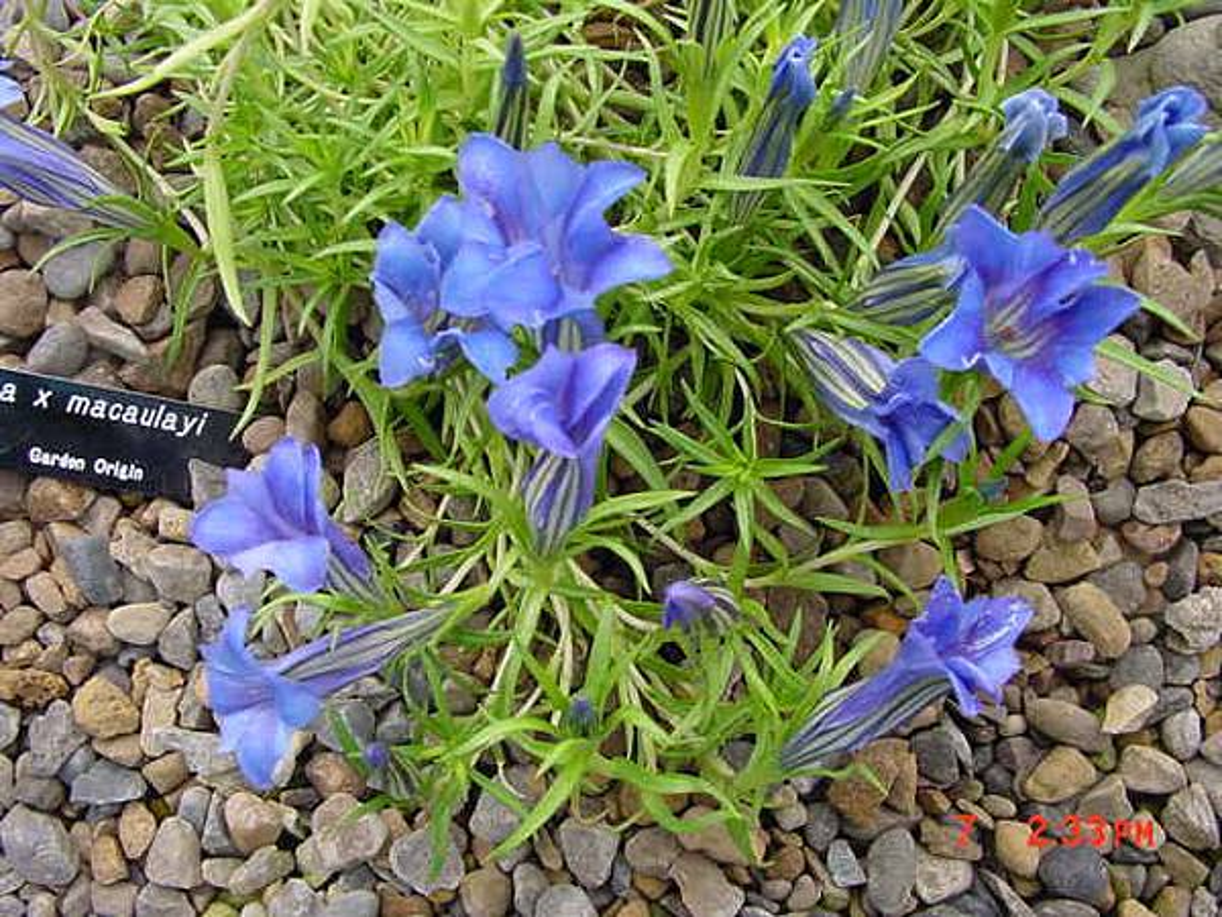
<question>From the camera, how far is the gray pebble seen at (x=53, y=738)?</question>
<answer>~43.5cm.</answer>
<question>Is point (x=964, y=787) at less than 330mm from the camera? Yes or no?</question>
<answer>No.</answer>
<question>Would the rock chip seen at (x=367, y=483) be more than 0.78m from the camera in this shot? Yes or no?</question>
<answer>No.</answer>
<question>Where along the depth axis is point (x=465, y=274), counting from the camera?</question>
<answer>~34.0cm.</answer>
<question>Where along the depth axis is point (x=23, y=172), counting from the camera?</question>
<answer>~40.9cm.</answer>
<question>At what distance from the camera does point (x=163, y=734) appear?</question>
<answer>~43.1cm.</answer>
